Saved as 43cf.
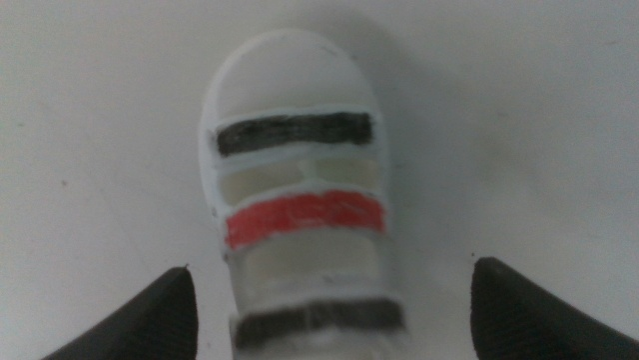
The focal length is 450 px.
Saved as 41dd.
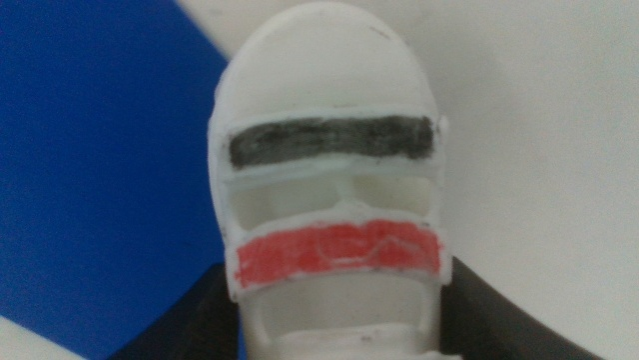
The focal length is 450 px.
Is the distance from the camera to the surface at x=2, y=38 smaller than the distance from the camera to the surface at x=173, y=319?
No

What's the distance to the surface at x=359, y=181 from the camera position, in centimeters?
10 cm

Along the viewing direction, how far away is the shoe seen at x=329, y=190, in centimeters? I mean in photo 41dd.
10 cm

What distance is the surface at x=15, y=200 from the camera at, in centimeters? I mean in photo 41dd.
13 cm

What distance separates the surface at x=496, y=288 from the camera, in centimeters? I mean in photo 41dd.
23 cm

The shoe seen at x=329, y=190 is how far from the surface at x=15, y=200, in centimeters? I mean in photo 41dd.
10 cm

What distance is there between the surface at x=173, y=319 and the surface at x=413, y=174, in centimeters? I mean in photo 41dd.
6 cm

